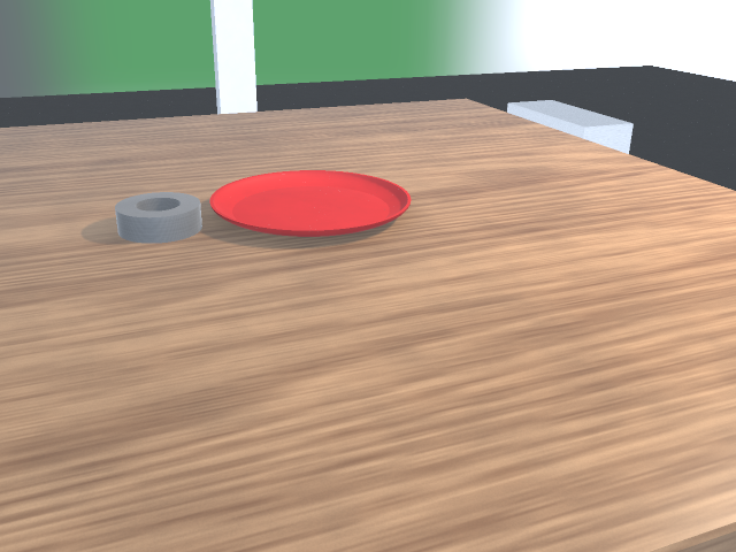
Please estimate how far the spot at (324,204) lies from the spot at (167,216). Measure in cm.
13
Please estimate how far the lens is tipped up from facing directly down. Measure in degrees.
67
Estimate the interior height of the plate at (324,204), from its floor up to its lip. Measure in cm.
1
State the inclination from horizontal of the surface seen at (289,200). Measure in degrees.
0
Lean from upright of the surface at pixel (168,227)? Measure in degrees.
0
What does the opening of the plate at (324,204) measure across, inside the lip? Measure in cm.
15
